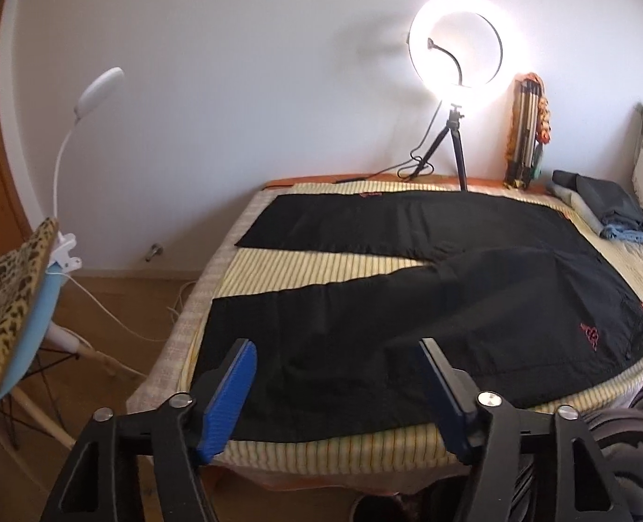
| line length the spot at pixel column 294, row 42 to the spot at pixel column 238, row 498 (cm) | 103.6 |
| line length the spot at pixel column 150, row 313 to the spot at pixel column 333, row 306 (cm) | 82.7 |
| line length the spot at pixel column 548, row 391 to the spot at pixel column 404, row 127 (cm) | 64.4 |
